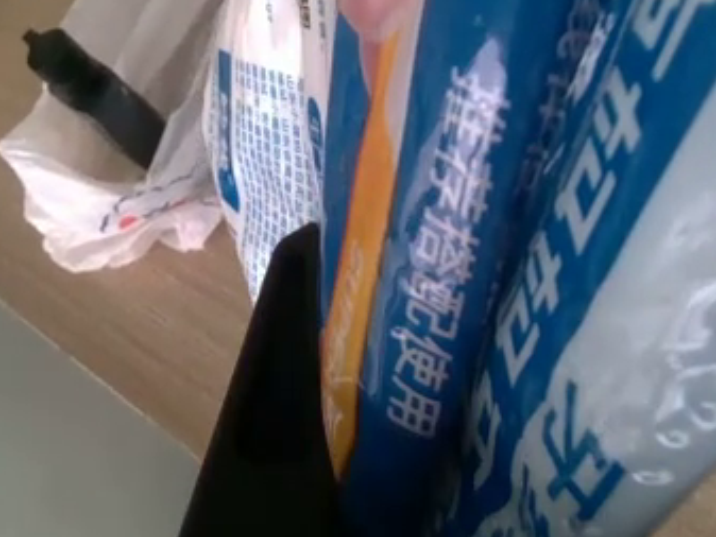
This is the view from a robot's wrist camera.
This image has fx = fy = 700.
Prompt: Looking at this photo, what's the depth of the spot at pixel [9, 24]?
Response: 0.66 meters

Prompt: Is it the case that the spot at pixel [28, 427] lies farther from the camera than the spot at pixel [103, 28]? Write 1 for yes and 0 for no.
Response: 1

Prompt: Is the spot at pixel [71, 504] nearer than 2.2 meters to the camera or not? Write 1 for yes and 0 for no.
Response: 1

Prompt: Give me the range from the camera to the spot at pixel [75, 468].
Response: 1.27 meters

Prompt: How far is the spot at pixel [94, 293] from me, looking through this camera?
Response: 0.47 meters

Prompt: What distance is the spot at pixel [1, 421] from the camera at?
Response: 1.38 meters

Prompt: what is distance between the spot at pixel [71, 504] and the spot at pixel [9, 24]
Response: 0.92 meters

